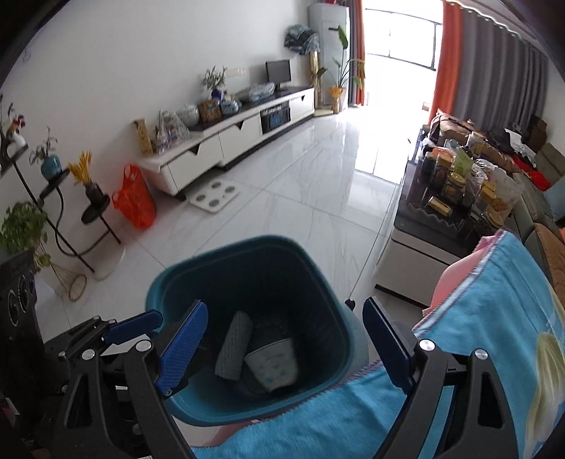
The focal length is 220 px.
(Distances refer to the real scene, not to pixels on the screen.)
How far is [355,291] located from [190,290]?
812mm

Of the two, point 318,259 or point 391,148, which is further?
point 391,148

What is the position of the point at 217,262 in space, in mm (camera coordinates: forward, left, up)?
(256, 81, -21)

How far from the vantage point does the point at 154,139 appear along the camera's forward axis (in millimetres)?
1171

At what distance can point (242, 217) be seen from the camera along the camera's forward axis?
4.151ft

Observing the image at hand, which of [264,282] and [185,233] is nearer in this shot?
[264,282]

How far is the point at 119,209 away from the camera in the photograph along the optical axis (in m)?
1.039

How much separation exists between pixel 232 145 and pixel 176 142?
1.498ft

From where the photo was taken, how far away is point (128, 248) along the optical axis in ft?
3.792

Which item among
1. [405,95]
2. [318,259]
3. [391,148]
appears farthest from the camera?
[405,95]

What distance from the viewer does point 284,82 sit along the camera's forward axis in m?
2.007

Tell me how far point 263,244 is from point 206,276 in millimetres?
84

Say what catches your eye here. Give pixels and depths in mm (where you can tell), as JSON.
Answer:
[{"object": "white TV cabinet", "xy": [230, 141], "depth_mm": 1506}, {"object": "teal bin", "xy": [247, 261], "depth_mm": 269}, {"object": "crushed paper cup", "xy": [272, 363], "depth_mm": 287}, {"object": "dark coffee table", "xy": [419, 219], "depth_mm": 635}, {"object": "white foam net sleeve", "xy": [232, 349]}, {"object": "white tiled floor", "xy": [300, 197], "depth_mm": 1369}]

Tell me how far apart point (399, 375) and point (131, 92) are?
1754 mm

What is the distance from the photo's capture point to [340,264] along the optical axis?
1.028 metres

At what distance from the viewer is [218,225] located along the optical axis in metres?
1.233

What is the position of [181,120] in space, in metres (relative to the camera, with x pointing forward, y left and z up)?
(1.267, 0.752, 0.915)

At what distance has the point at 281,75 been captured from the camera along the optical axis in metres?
1.914
